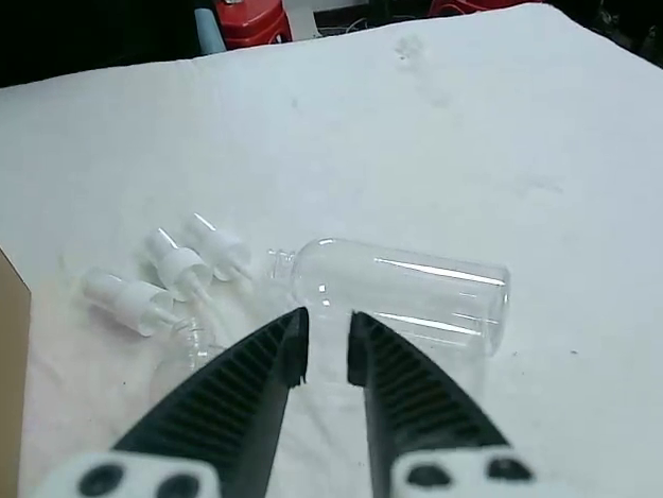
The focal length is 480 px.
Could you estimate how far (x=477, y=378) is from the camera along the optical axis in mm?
215

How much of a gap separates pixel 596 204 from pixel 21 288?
320mm

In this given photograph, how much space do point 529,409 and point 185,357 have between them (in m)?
0.15

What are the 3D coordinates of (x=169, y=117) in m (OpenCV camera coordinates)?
(-0.122, -0.099, 0.359)

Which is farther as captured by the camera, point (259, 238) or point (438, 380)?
point (259, 238)

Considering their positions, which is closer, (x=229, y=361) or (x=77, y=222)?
(x=229, y=361)

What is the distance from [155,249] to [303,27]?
177.9cm

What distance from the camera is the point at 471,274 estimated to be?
253mm

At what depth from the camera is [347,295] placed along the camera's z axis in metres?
0.24

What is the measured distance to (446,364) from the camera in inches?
8.65

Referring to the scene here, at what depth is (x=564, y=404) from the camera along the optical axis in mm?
208

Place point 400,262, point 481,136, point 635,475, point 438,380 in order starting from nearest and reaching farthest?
point 438,380 < point 635,475 < point 400,262 < point 481,136

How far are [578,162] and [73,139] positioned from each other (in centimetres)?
34.9

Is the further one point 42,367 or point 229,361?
point 42,367

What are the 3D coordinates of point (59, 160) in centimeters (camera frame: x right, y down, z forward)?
(-18.5, -6.0, 32.5)

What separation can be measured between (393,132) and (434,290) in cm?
13.7

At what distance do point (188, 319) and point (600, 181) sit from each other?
10.37 inches

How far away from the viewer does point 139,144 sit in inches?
13.17

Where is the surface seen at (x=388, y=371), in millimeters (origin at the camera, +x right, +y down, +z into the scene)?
(13, 27, 108)

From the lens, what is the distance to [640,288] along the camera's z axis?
9.86 inches

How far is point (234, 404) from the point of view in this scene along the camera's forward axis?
9.5 cm

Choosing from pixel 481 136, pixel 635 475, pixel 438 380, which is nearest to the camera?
pixel 438 380

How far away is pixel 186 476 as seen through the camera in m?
0.07
